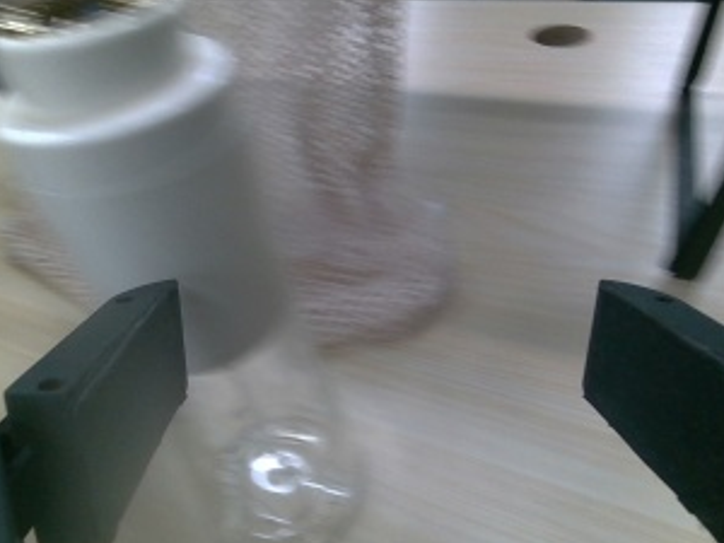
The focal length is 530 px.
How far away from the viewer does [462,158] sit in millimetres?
346

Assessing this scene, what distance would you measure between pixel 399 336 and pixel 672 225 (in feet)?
0.523

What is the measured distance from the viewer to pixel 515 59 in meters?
0.439

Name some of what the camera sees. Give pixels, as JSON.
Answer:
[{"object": "blurred bulb", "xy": [155, 213]}]

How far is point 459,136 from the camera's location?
0.365m

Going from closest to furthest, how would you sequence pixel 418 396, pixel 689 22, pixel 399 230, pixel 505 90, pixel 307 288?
pixel 418 396 → pixel 307 288 → pixel 399 230 → pixel 505 90 → pixel 689 22

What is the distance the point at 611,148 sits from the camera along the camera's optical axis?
13.22 inches

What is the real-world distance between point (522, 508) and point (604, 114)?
0.928 ft

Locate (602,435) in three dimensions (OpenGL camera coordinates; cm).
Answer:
(9.2, -6.3, -20.5)

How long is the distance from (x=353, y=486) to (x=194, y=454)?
2.68 inches

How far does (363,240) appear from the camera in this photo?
0.904ft

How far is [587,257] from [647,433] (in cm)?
20.3

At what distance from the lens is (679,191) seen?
0.298m

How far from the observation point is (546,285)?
0.261 meters

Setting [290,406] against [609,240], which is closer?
[290,406]

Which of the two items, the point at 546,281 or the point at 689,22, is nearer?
the point at 546,281

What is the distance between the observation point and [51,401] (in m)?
0.060

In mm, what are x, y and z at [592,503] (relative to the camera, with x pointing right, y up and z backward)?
(81, -82, -187)
